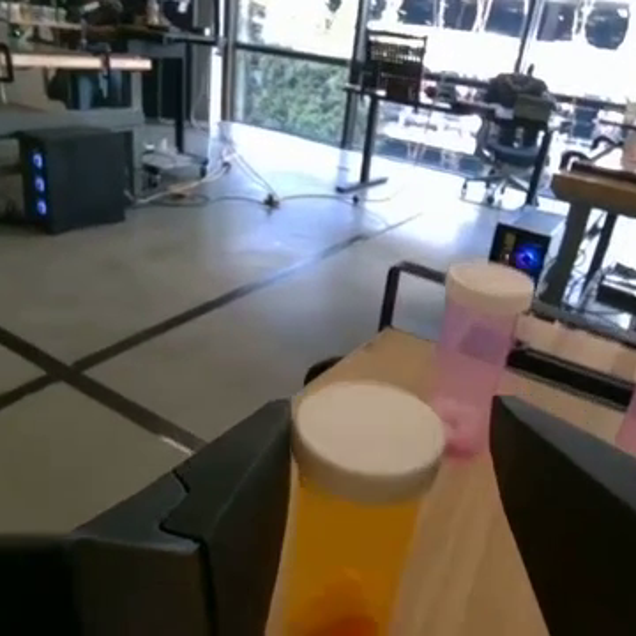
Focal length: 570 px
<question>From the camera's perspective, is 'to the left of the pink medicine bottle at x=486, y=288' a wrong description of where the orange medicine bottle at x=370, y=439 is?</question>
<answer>no</answer>
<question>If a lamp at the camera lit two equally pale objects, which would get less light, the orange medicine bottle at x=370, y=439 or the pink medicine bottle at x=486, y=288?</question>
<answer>the pink medicine bottle</answer>
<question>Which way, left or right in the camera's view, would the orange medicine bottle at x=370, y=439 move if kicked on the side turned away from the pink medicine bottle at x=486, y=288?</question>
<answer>right</answer>
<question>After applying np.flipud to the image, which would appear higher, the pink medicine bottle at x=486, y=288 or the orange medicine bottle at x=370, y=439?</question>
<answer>the orange medicine bottle</answer>
